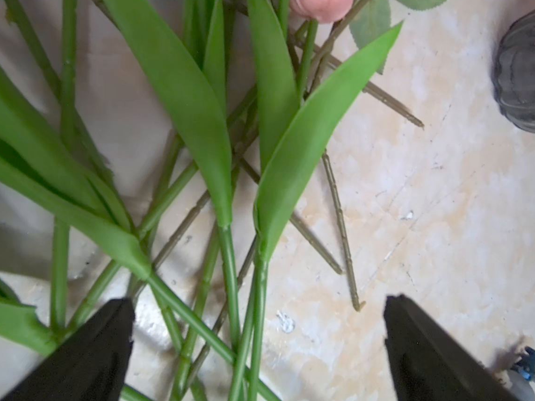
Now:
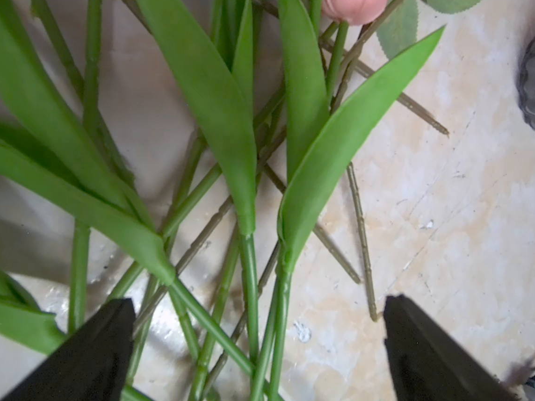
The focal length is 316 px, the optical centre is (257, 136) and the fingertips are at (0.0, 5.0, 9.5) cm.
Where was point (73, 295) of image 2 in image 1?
[54, 290]
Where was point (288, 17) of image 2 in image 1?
[256, 16]
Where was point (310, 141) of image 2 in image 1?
[281, 133]
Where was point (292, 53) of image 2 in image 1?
[261, 50]
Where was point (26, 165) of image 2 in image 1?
[1, 165]
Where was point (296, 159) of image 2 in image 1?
[268, 151]
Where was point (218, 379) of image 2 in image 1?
[202, 370]
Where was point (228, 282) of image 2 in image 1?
[210, 275]
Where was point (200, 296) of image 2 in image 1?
[183, 290]
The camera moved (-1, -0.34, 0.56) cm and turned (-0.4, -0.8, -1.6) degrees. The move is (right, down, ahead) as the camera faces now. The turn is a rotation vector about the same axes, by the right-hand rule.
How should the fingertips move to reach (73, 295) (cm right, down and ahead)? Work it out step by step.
Same point in image 1: (54, 290)
Lens distortion: small
Corrected for the turn = (54, 290) rotated by (0.4, 0.8, 1.6) degrees = (57, 280)
Shift in x = 57 - 73 = -16 px
Pixels from centre = 57 - 257 = -200 px
Depth = (focal length · move right - pixels from centre · move ahead) / shift = (316 · (-1) - (-200) · 0.56) / (-16) = (-316 - (-112)) / (-16) = -204 / (-16) = 12.8 cm
Right of the camera ≈ -7.5 cm
Down from the camera ≈ 6.1 cm
From the fingertips = (right, down, depth) - fingertips = (-7.5, 6.1, 12.8) - (0.0, 5.0, 9.5) = (-7.5, 1.1, 3.3) cm
Would closing now pinch that exact spot? no
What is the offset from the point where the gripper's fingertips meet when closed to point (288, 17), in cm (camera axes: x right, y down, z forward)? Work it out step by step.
Same point in image 1: (256, 16)
Lens distortion: small
Corrected for the turn = (256, 16) rotated by (0.4, 0.8, 1.6) degrees = (264, 14)
Shift in x = 264 - 288 = -24 px
Pixels from centre = 264 - 257 = 7 px
Depth = (focal length · move right - pixels from centre · move ahead) / shift = (316 · (-1) - 7 · 0.56) / (-24) = (-316 - 3.92) / (-24) = -319.92 / (-24) = 13.3 cm
Right of the camera ≈ 1.3 cm
Down from the camera ≈ -4.7 cm
From the fingertips = (right, down, depth) - fingertips = (1.3, -4.7, 13.3) - (0.0, 5.0, 9.5) = (1.3, -9.7, 3.8) cm
Would closing now pinch that exact spot? no
